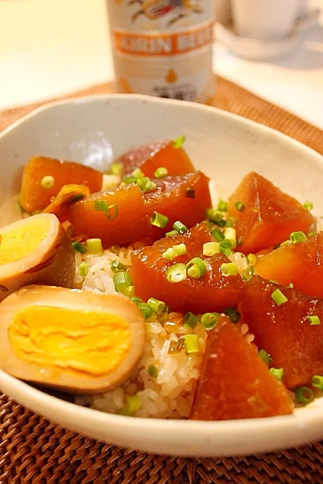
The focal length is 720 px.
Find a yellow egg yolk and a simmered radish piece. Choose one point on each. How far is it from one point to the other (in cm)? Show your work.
Yellow egg yolk: at (70, 339), depth ≈ 22.3 cm
Simmered radish piece: at (187, 287), depth ≈ 24.1 cm
Gap across the image ≈ 4.0 cm
Depth gap = 24.1 − 22.3 = 1.8 cm
Total distance = √(gap across the image² + depth gap²) = √(4.0² + 1.8²) = 4.4 cm
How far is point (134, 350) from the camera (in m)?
0.222
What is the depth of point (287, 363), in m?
0.233
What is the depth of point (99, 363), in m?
0.220
